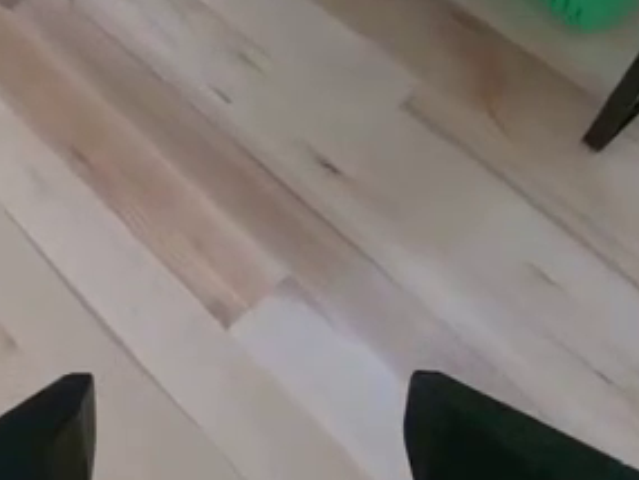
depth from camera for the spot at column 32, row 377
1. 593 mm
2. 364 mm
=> 2
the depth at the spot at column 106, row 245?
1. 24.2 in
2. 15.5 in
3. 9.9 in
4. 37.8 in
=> 2
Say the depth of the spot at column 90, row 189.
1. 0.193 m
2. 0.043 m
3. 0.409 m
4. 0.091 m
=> 3
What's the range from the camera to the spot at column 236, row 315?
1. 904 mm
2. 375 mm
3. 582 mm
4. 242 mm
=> 2
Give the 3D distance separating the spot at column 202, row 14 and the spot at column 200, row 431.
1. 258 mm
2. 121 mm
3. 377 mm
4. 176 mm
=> 1
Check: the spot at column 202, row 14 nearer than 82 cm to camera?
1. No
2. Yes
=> 2
